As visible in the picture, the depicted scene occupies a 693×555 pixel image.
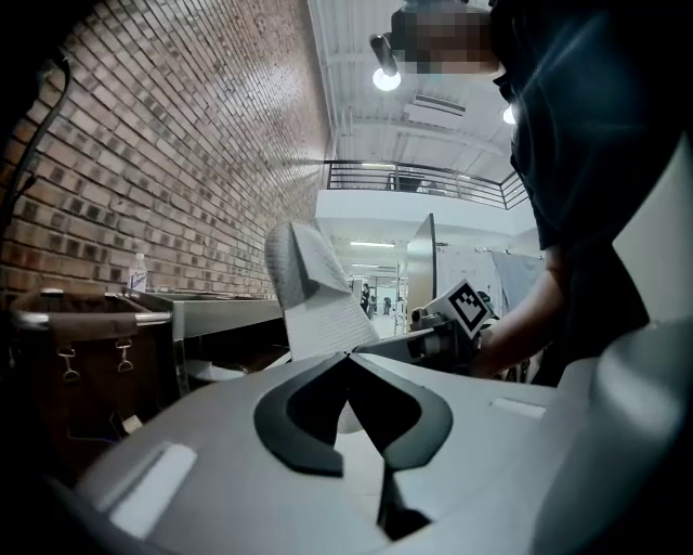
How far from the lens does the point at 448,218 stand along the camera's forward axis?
2.74 m

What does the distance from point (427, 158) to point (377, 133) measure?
1625 millimetres

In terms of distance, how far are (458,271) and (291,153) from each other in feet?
8.49

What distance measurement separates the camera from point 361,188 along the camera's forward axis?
3079 millimetres

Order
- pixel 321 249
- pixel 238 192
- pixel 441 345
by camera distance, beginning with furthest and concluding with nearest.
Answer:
1. pixel 238 192
2. pixel 321 249
3. pixel 441 345

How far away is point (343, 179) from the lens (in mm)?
3160

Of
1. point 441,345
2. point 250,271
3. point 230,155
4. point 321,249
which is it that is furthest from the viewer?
point 250,271

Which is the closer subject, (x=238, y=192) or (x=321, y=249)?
(x=321, y=249)

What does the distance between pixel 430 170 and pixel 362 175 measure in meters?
1.58

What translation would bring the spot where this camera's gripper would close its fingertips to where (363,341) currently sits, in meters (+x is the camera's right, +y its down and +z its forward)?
(0.014, 0.032, 0.089)

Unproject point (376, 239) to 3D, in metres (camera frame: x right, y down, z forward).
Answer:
(0.738, -0.889, 3.913)

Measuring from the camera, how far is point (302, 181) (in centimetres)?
210.4

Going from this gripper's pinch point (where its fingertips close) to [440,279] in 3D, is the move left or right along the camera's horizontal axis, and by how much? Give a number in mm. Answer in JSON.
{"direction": "right", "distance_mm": 1210}

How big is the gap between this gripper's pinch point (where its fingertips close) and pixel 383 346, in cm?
8.7

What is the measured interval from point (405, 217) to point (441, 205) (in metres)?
0.82

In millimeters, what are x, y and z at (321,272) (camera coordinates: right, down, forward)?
(-34, -3, 216)

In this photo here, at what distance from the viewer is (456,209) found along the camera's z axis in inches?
108.16

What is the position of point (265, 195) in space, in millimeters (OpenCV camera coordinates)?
(-710, -704, 1276)

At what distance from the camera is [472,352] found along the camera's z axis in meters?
0.16

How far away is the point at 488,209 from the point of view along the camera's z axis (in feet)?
8.89

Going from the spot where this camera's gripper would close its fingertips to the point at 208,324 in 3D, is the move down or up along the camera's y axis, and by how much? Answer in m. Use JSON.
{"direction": "down", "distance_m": 0.064}

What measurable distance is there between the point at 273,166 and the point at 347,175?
227.6 centimetres

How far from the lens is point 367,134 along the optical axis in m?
3.62

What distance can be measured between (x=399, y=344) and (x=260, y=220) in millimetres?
1425

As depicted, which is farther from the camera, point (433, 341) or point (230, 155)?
point (230, 155)

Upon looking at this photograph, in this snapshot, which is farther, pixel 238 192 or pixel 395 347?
pixel 238 192

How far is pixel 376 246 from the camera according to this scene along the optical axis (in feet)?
14.01
